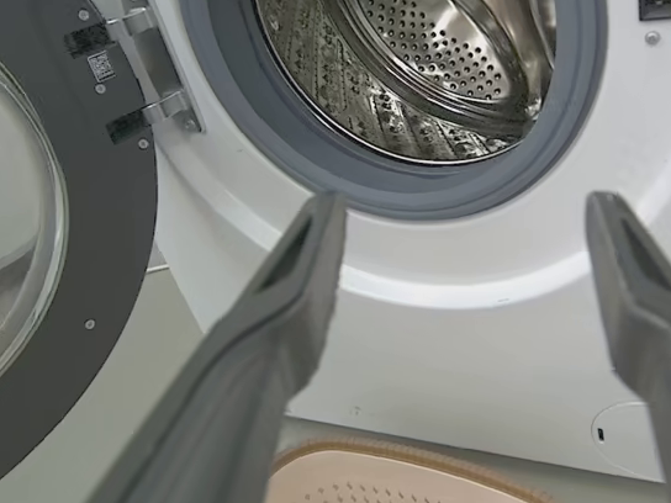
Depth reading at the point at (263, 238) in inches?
24.2
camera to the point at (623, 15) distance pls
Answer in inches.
13.6
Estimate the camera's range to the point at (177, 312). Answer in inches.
44.0
